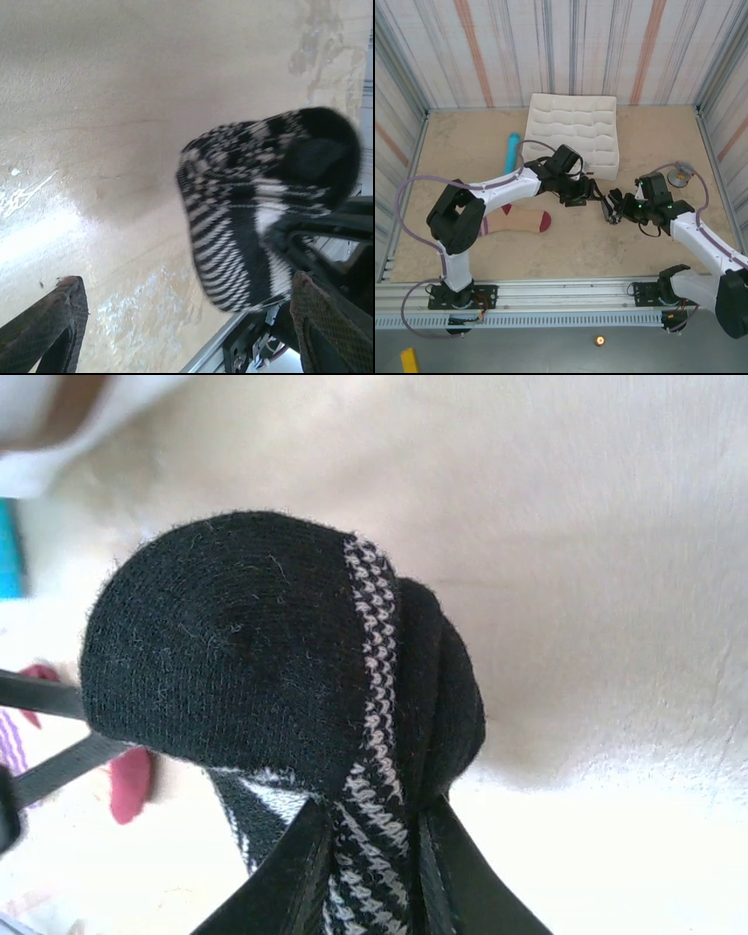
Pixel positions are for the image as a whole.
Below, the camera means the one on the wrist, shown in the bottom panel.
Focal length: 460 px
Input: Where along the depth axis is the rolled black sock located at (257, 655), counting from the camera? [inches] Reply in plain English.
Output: I'd estimate 2.5 inches.
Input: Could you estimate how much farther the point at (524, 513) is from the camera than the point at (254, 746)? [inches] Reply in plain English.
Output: By about 2.6 inches.
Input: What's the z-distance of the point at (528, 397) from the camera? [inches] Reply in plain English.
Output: Around 5.1 inches.
